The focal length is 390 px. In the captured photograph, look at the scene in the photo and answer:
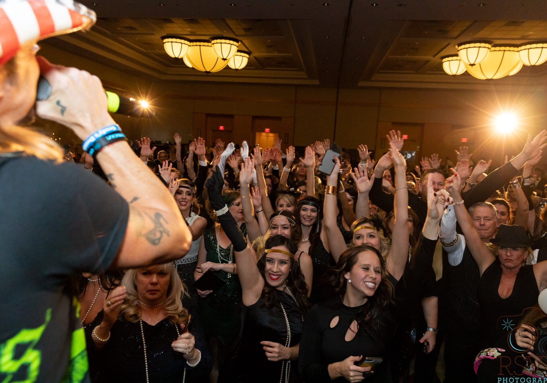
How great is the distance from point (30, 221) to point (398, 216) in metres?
2.45

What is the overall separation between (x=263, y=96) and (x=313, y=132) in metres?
2.45

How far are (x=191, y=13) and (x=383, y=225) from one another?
17.9 feet

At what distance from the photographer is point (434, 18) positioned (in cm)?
677

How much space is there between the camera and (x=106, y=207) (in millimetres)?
694

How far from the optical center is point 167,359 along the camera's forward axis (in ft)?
6.70

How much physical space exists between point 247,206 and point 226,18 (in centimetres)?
515

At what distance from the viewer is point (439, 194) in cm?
248

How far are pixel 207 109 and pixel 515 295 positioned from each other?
14.7 metres

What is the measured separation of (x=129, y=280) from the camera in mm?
2195

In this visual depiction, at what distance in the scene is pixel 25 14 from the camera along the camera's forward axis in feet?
2.10

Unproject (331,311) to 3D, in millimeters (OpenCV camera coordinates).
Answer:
(344, 708, 2316)

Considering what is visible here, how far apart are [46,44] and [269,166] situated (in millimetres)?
6720

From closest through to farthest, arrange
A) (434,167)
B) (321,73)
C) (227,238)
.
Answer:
(227,238), (434,167), (321,73)

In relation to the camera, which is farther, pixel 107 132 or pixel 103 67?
pixel 103 67

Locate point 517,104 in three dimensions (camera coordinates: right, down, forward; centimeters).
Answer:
(872, -312, 1400)

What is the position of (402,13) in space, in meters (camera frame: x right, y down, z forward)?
(2.18, -3.00, 6.60)

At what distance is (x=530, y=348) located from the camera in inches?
75.7

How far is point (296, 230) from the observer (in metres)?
3.58

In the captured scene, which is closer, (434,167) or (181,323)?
(181,323)

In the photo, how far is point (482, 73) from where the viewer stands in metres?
8.09

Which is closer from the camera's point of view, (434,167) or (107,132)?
(107,132)

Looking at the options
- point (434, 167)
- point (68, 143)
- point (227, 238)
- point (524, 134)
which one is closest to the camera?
point (68, 143)
